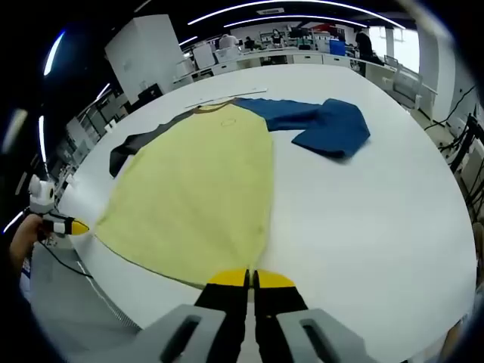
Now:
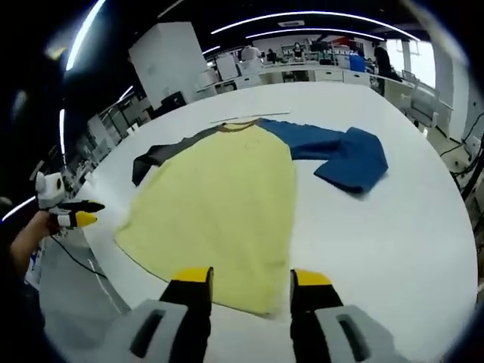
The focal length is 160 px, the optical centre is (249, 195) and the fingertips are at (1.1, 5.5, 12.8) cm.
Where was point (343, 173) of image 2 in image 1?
[322, 140]
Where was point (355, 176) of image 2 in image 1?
[335, 142]
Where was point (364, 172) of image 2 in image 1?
[345, 137]
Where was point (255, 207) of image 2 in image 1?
[232, 180]
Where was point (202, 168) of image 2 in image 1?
[177, 149]
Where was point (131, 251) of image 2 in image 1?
[111, 243]
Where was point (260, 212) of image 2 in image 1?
[237, 185]
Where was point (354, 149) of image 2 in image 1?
[333, 118]
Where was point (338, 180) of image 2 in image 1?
[317, 146]
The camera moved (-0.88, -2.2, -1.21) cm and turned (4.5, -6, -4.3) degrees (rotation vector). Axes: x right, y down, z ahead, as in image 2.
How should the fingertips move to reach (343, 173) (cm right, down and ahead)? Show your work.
In image 1: (322, 140)
Lens distortion: too large to triangulate
Depth by eye ≈ 21.1 cm
Right of the camera ≈ 14.3 cm
Down from the camera ≈ -3.3 cm
From the fingertips = (right, down, depth) − fingertips = (14.3, -3.3, 21.1) − (1.1, 5.5, 12.8) = (13.2, -8.8, 8.3) cm
Between the fingers? no
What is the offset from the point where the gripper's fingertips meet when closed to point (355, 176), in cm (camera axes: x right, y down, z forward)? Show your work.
In image 1: (335, 142)
Lens distortion: too large to triangulate
Depth by eye ≈ 19.7 cm
Right of the camera ≈ 15.8 cm
Down from the camera ≈ -2.8 cm
From the fingertips = (right, down, depth) − fingertips = (15.8, -2.8, 19.7) − (1.1, 5.5, 12.8) = (14.7, -8.3, 6.9) cm
Between the fingers? no
